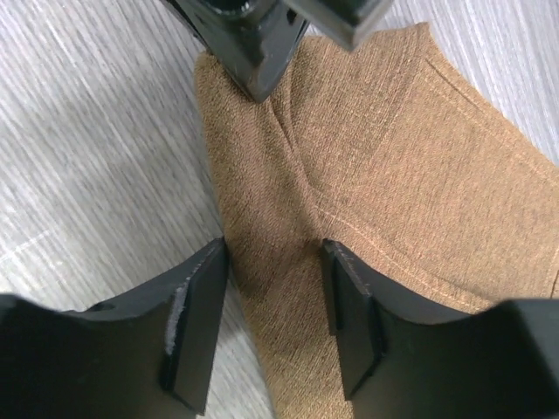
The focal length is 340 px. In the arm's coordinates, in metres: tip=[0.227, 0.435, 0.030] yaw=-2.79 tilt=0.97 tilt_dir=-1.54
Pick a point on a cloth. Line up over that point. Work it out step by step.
Cloth: at (373, 152)
Going straight down, the gripper lands at: (274, 250)
Error right in the image ≈ 0.052 m
Error up in the image ≈ 0.047 m
Image right, in the arm's axes = (cos(yaw), sin(yaw)) = (cos(-2.79), sin(-2.79)) = (-0.939, -0.344)
Image up, in the arm's axes = (-sin(yaw), cos(yaw)) = (0.344, -0.939)
Move = error right · image right + error up · image up = 0.052 · (-0.939, -0.344) + 0.047 · (0.344, -0.939) = (-0.033, -0.062) m
Target = tip + move = (0.227, 0.435) + (-0.033, -0.062) = (0.194, 0.373) m
Distance to move = √((-0.033)² + (-0.062)²) = 0.070 m
Lined up already (within 0.02 m)? 0.070 ≥ 0.02, so no
